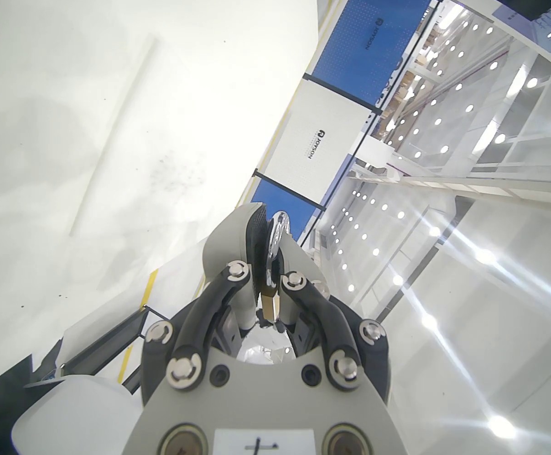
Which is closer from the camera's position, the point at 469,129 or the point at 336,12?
the point at 336,12

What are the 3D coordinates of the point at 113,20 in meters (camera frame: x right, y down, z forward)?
(-0.110, -0.140, 0.131)

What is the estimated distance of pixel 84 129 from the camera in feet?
0.514

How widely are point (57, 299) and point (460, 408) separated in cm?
889.9

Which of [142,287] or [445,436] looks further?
[445,436]

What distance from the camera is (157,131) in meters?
0.225

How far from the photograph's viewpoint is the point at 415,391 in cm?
650.4

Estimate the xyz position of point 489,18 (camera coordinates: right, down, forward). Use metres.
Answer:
(2.428, -2.351, 2.088)

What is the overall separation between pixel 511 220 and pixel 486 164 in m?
1.893

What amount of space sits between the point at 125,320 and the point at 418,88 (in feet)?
42.686

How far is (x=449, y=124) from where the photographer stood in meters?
7.717

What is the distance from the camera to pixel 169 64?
0.630ft

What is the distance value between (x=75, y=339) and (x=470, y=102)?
11210mm

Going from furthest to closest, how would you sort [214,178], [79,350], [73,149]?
[79,350], [214,178], [73,149]

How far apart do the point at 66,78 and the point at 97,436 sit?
0.505m

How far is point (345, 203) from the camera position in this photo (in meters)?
10.838

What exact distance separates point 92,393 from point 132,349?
285.5 centimetres

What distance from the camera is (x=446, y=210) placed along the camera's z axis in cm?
728.5

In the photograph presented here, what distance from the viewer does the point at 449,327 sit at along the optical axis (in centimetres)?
633.7

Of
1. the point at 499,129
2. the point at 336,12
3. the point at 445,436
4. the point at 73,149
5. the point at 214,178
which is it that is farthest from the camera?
the point at 499,129

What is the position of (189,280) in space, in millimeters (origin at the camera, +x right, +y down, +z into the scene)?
(-1355, 838, 3398)

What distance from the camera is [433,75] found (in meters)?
8.780

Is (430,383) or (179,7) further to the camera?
(430,383)
